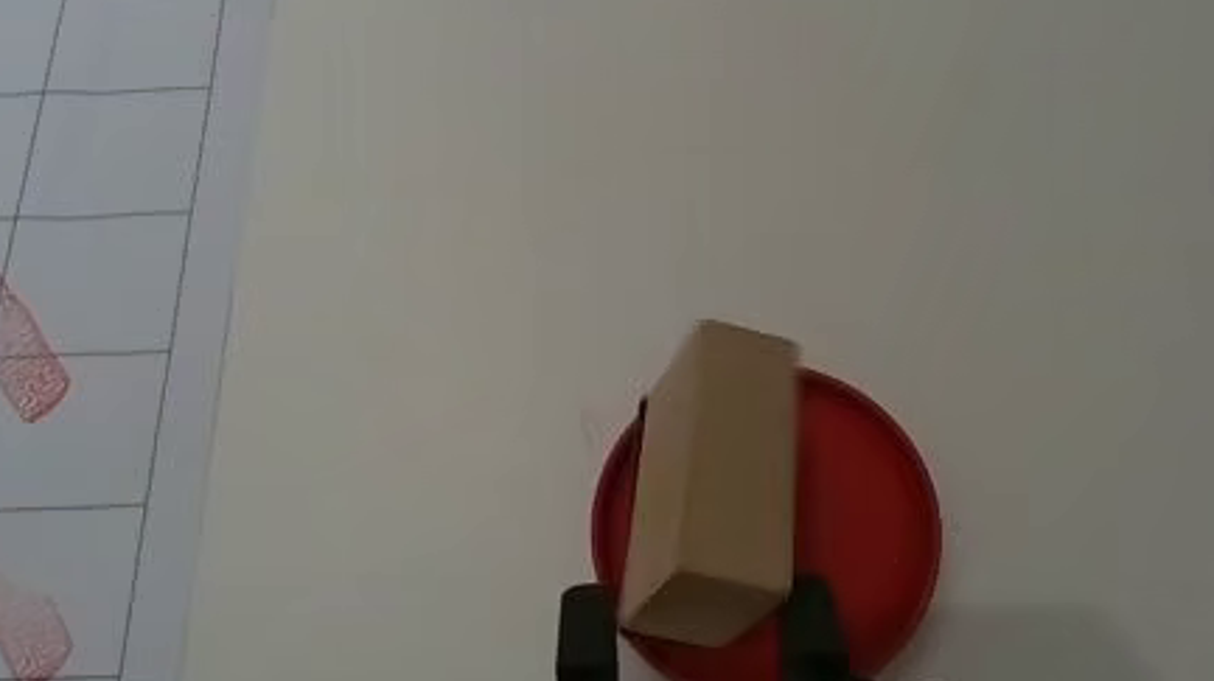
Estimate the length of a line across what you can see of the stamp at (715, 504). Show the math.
Actual size: about 5.1 cm
Opposite edges: (698, 644), (738, 327)
Apparent size = sqrt((738 - 698)^2 + (644 - 327)^2) = 320 px
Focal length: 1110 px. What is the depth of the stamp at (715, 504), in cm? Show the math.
Distance = focal length * actual size / apparent size = 1110 * 5.1 / 320 = 17.7 cm
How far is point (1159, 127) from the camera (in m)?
0.232
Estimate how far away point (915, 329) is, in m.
0.220
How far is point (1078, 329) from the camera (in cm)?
21.8
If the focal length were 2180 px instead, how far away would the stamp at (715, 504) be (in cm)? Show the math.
Distance = focal length * actual size / apparent size = 2180 * 5.1 / 320 = 34.7 cm
